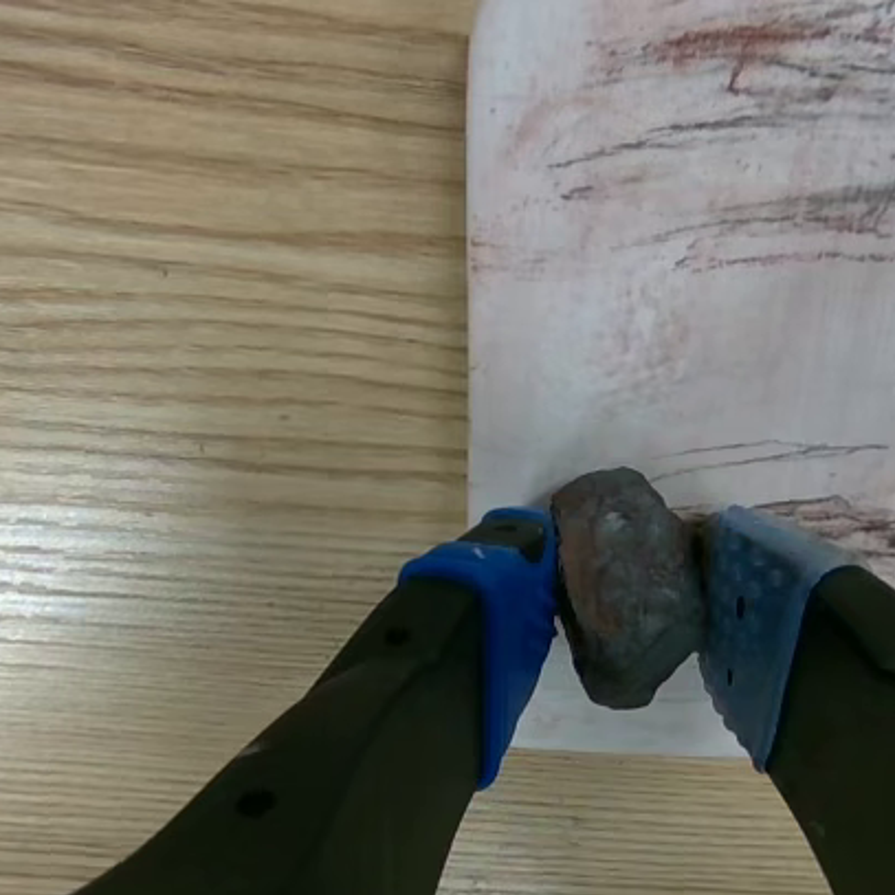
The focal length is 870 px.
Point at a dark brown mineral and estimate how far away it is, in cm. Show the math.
Position in the image: (616, 568)
Endpoints: (559, 596), (697, 580)
Span in the image = sqrt((697 - 559)^2 + (596 - 580)^2) = 139 px
True span: about 1.9 cm
Distance from the camera = focal length * true span / span in the image = 870 * 1.9 / 139 = 11.9 cm
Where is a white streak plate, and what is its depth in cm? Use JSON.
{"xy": [764, 330], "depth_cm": 9.9}
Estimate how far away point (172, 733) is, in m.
0.140
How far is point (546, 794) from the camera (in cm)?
14.4
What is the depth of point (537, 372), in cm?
10.1
